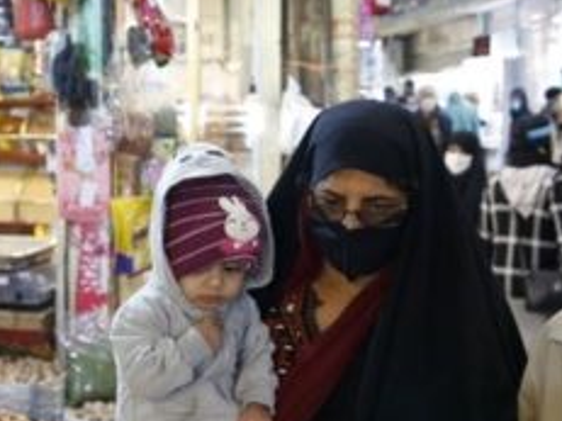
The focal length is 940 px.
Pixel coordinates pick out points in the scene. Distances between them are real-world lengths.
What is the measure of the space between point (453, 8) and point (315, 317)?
17.2 m

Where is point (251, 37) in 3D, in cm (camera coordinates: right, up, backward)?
(-24, 139, -754)

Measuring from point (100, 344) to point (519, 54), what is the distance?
44.3 ft

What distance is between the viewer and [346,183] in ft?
5.26

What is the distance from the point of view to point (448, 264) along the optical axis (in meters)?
1.61

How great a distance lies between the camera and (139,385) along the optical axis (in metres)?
1.64

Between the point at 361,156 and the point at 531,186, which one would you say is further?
the point at 531,186

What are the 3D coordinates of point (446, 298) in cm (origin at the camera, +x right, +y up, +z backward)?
(27, -14, -160)

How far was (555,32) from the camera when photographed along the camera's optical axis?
550 inches

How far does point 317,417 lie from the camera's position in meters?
1.65

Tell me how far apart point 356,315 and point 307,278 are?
6.8 inches

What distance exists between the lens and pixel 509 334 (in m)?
1.69

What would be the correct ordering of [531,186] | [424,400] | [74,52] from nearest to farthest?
[424,400] < [74,52] < [531,186]

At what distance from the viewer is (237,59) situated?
7095 millimetres

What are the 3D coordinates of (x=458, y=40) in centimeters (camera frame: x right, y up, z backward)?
(373, 363, -2042)

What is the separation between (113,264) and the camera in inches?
138

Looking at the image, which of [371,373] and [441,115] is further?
[441,115]

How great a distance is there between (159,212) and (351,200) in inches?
15.2

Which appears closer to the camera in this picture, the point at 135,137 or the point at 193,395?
the point at 193,395

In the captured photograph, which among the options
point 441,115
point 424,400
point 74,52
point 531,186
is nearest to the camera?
point 424,400

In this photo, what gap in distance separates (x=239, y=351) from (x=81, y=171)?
177 cm

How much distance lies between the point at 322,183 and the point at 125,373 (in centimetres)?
49

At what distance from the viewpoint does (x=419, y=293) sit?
62.1 inches
